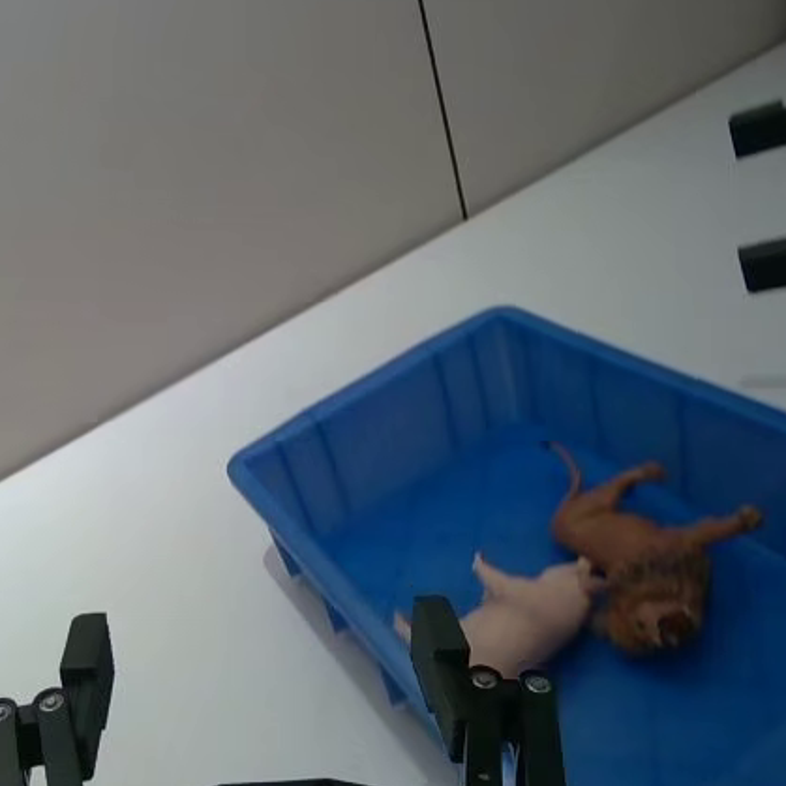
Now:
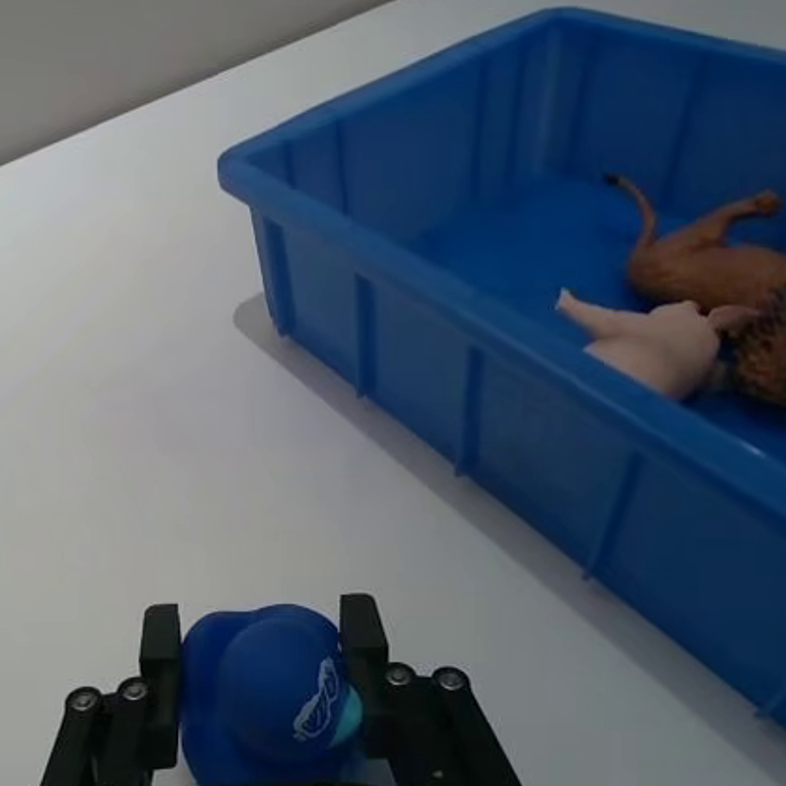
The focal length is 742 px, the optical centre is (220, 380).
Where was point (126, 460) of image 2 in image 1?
[175, 681]
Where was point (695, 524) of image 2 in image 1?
hidden
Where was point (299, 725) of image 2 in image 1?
out of view
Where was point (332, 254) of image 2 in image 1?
[287, 546]
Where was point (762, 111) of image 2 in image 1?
[637, 401]
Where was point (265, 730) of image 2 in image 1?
out of view
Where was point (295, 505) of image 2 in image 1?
[282, 723]
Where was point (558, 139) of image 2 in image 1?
[520, 399]
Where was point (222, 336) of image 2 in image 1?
[254, 576]
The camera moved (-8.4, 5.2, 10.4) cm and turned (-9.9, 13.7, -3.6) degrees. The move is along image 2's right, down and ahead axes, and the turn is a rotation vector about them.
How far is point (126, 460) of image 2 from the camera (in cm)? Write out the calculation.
Match in image 1: (175, 681)
Lens distortion: small
Corrected for the turn = (175, 681) rotated by (9.9, -13.7, 3.6) degrees = (-17, 541)
Disparity in x = -17 - 126 = -143 px
Pixels from centre = -17 - 220 = -237 px
Depth = (focal length * move right - pixels from centre * move ahead) / disparity = (742 * (-8.4) - (-237) * 10.4) / (-143) = (-6232.8 - (-2464.8)) / (-143) = -3768 / (-143) = 26.3 cm
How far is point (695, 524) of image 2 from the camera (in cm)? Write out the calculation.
Match in image 1: hidden, so can't triangulate
Estimated depth ≈ 15.6 cm
